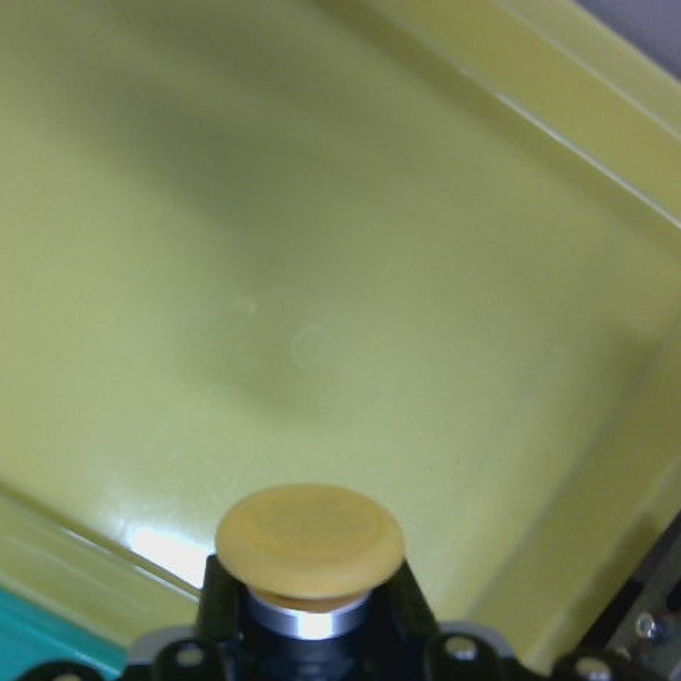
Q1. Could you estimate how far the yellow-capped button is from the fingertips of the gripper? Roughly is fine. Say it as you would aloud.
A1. twenty-six millimetres

